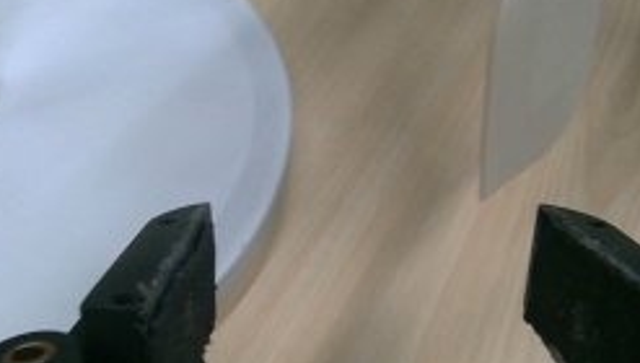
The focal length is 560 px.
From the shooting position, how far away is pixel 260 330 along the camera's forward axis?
159 millimetres

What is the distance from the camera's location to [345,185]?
19.1 cm

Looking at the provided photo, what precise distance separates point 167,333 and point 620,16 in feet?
0.865

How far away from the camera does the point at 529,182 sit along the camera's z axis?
19.9 centimetres

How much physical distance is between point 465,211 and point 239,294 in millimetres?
80

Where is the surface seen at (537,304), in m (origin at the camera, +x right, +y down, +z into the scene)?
(0.040, 0.023, 0.102)

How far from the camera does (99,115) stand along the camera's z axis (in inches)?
7.32

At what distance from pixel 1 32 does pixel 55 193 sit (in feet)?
0.246

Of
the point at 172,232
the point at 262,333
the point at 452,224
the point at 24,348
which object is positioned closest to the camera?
the point at 24,348

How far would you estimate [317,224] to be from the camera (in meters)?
0.181

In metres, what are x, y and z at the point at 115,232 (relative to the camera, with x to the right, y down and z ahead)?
(-0.059, 0.015, 0.162)

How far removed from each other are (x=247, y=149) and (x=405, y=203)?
2.18 inches

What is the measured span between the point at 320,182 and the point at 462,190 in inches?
1.95

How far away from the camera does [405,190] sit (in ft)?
0.631

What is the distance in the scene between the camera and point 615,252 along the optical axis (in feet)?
0.271

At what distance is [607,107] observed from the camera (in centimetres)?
22.6

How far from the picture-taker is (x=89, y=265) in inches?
6.09

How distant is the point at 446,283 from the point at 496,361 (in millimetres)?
27

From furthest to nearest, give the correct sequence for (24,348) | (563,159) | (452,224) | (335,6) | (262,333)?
(335,6) > (563,159) > (452,224) > (262,333) > (24,348)

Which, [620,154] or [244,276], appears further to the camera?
[620,154]

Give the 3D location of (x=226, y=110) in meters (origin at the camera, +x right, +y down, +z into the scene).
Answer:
(-0.032, -0.024, 0.192)

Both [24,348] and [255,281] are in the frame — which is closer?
[24,348]
